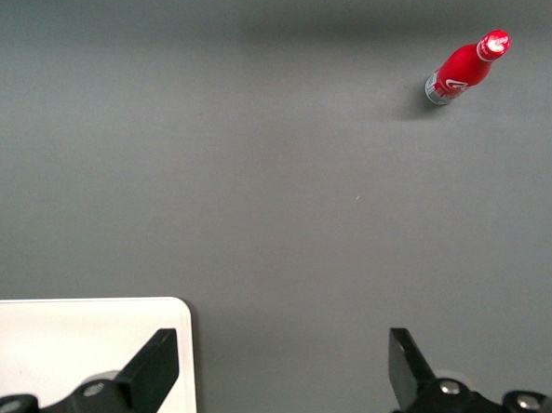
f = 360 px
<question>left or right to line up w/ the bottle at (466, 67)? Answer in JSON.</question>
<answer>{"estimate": "right"}</answer>
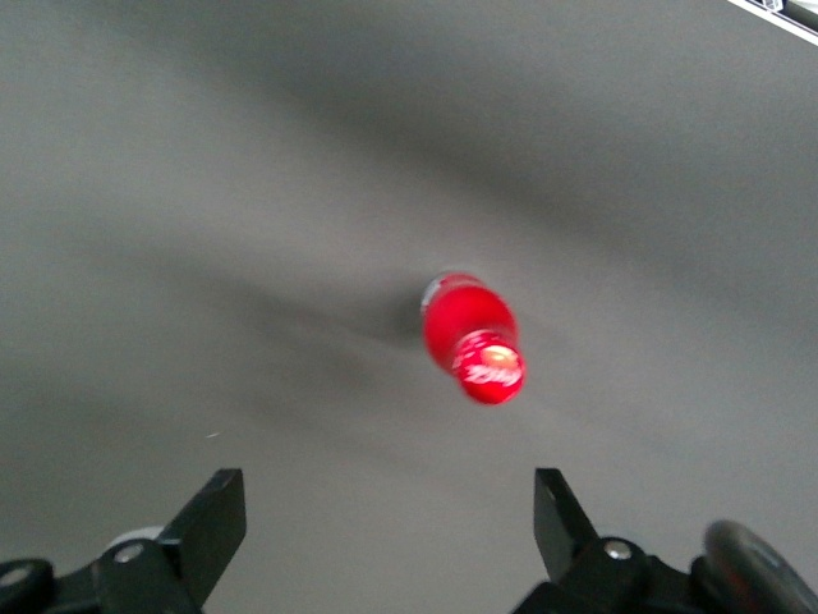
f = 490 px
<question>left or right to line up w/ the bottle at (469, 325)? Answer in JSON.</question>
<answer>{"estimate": "right"}</answer>
